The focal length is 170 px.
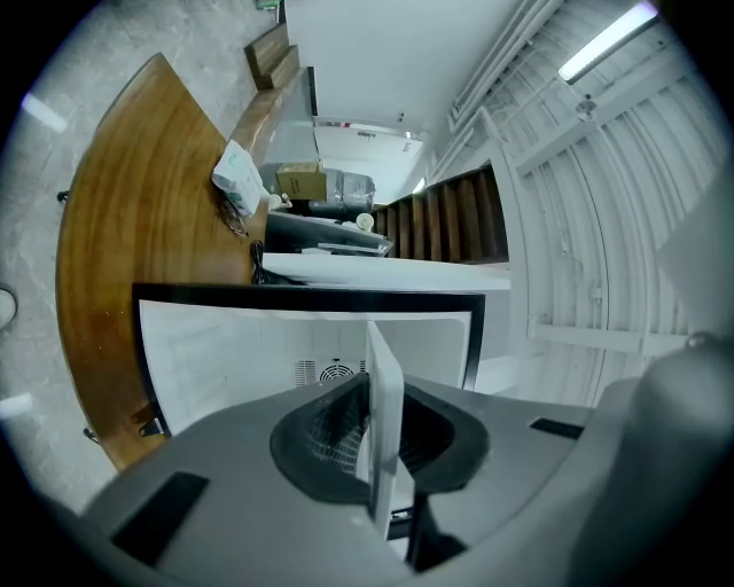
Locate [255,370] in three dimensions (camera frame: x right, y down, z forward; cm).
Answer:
(-26.6, 18.7, 33.7)

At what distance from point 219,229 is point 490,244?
232.6 cm

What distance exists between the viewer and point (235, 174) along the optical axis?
29.2 cm

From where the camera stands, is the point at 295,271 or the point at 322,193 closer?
the point at 295,271

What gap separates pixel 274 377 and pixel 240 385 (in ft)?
0.299

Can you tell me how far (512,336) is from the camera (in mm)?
1410

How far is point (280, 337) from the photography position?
34.7 centimetres

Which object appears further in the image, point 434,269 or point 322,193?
point 322,193

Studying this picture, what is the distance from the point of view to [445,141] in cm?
251.6

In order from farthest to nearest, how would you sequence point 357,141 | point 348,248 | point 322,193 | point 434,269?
point 357,141, point 322,193, point 434,269, point 348,248

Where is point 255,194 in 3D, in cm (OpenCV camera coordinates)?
(-32.2, -27.0, 39.7)

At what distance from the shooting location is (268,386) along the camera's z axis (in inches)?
13.60

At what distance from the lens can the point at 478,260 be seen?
187.5 centimetres

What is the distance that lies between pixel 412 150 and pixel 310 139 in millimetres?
1965

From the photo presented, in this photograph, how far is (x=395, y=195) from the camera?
4.558 meters

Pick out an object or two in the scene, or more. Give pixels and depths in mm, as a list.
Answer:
- fan grille (334, 373): 369 mm

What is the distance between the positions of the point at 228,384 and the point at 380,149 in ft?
13.131

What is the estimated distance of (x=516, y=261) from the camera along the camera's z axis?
1398 millimetres
